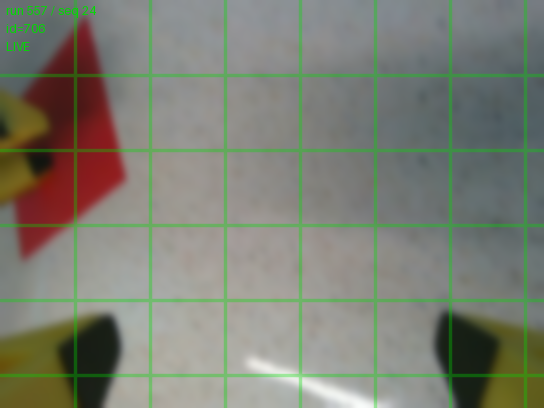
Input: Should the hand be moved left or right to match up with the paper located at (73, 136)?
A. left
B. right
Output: A
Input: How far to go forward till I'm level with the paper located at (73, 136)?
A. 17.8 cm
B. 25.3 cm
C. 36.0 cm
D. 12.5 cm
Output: B
